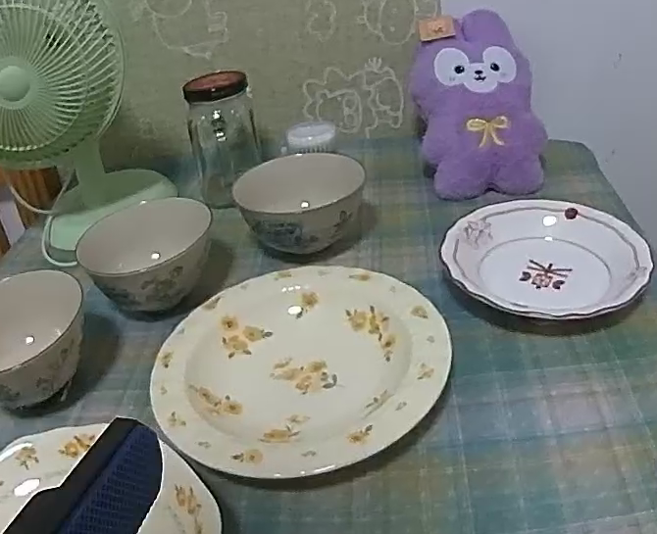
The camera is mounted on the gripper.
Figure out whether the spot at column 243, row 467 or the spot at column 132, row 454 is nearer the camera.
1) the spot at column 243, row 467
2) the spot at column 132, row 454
2) the spot at column 132, row 454

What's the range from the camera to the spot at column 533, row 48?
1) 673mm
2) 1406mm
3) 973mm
1) 673mm

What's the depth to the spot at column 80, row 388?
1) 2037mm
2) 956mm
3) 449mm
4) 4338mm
3) 449mm

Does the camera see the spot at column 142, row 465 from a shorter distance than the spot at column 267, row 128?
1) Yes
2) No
1) Yes

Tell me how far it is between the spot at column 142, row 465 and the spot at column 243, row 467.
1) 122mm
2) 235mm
2) 235mm

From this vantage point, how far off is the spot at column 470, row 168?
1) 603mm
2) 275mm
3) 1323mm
1) 603mm

